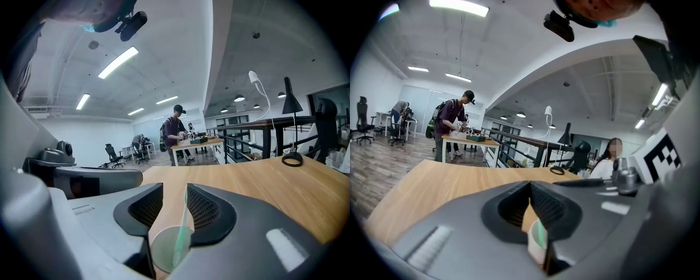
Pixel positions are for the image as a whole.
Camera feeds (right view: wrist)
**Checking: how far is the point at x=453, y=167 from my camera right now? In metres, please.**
Somewhere near 0.351 m.

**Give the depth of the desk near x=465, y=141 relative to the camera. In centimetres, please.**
105.6 cm.

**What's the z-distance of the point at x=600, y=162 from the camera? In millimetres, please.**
It's about 709 mm away.

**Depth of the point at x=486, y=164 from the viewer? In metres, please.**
Depth: 2.079 m.

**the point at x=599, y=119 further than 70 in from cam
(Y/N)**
Y

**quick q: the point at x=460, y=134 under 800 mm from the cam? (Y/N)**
N

